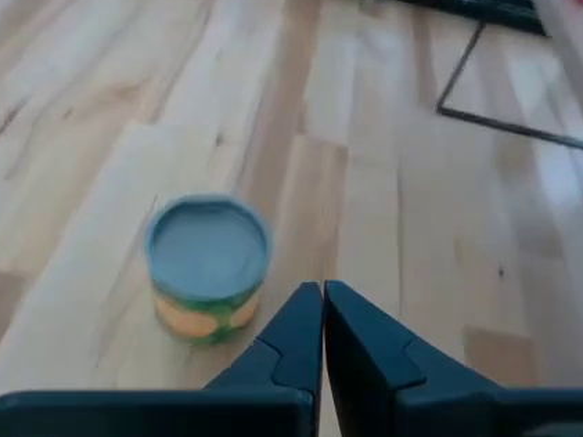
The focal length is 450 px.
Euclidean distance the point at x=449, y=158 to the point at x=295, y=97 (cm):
14.7
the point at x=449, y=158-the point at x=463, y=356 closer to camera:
point at x=463, y=356
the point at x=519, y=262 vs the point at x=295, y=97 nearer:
point at x=519, y=262
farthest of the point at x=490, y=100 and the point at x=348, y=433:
point at x=490, y=100
